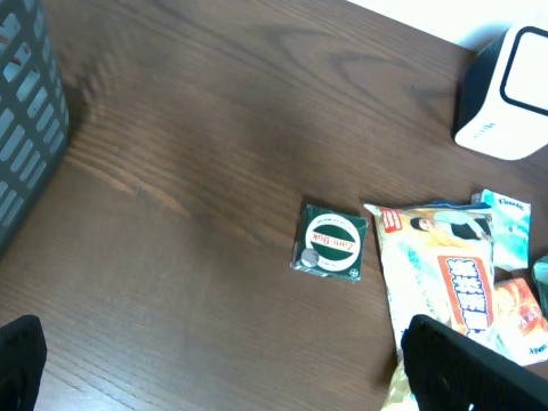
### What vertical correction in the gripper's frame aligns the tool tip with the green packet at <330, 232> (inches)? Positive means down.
4.3

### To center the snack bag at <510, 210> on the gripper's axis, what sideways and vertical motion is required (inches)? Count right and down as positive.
12.0, 4.0

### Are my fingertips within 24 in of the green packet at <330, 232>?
Yes.

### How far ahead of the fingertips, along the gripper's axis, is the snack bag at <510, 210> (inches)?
10.7

